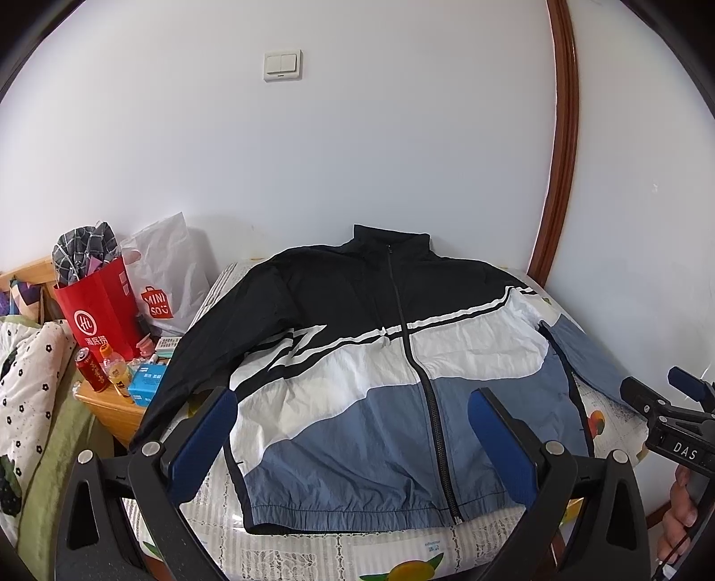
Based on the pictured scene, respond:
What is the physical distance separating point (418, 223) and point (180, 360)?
2.080 ft

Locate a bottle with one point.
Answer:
(116,370)

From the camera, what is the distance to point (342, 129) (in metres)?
0.54

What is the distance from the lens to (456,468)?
0.26 metres

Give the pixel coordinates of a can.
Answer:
[92, 369]

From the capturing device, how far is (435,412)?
0.31m

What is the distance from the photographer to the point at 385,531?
8.28 inches

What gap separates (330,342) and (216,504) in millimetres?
296

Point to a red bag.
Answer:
[98,308]

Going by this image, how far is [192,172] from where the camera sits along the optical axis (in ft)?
1.78

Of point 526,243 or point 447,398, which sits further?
point 526,243

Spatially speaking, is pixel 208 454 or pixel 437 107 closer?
pixel 208 454

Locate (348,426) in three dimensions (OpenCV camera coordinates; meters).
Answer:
(-0.007, 0.139, 0.311)

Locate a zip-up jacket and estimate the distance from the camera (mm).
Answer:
[358,357], 382 mm

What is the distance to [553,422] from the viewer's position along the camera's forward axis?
29.9cm

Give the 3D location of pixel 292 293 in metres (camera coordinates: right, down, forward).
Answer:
(-0.125, -0.034, 0.542)

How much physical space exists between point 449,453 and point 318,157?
638 millimetres

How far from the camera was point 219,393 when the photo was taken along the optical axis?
9.3cm

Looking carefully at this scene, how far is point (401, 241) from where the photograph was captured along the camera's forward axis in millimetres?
706

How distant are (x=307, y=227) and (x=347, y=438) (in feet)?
1.74

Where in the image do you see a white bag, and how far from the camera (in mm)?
(166, 277), 559 mm

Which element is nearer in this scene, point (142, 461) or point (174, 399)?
point (142, 461)
